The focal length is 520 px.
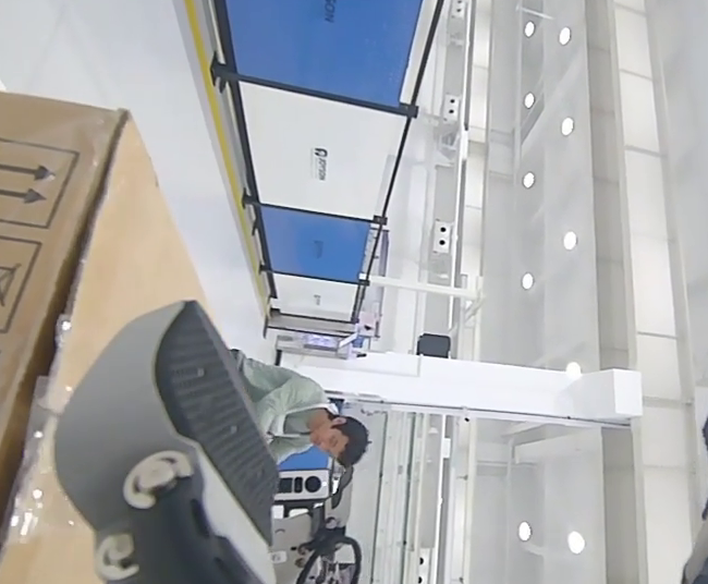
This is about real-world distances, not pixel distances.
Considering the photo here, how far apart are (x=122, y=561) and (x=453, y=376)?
237.16 inches

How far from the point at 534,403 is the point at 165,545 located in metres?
5.895

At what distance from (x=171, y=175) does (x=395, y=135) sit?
133.6 cm

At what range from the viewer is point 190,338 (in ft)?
0.329

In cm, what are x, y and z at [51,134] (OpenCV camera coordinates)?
(-10.8, -5.7, 21.4)

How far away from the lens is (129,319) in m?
0.244

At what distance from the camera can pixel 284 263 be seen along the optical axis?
17.108ft

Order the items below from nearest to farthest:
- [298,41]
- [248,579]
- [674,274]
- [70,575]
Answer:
[248,579], [70,575], [298,41], [674,274]

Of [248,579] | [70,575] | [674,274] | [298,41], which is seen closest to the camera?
[248,579]

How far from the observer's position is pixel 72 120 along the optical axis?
0.217 m

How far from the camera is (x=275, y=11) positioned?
8.857 feet

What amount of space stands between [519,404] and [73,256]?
19.109ft

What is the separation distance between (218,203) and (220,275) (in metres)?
0.616

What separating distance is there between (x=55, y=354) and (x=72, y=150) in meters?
0.075

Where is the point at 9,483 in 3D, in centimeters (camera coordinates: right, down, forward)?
(-10.2, 5.7, 17.2)

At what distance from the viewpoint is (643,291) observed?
4.996 meters

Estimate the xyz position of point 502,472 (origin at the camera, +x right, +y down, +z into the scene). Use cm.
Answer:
(199.4, 246.9, 678.3)

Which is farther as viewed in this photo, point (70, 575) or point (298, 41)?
point (298, 41)

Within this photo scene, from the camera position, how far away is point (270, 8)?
8.804 ft

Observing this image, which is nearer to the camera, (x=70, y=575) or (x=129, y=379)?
(x=129, y=379)

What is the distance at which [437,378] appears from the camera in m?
5.985

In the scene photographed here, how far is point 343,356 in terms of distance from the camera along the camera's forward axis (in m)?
6.497

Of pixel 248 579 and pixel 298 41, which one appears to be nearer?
pixel 248 579
